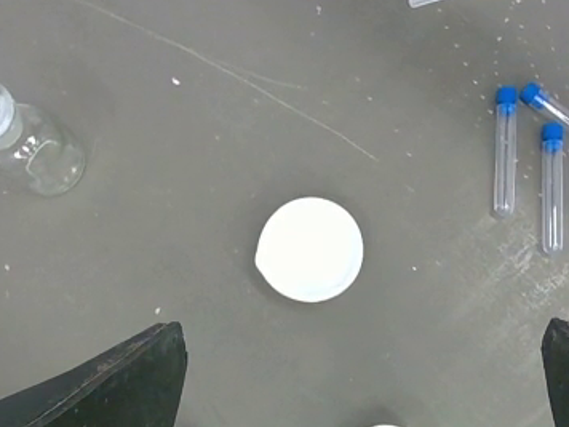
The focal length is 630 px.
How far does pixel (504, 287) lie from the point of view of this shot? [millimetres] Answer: 391mm
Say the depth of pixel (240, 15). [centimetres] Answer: 46.4cm
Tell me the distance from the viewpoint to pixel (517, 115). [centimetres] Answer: 41.9cm
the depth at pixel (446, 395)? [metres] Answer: 0.379m
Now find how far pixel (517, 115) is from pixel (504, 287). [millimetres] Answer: 119mm
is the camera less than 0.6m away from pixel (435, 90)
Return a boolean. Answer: True
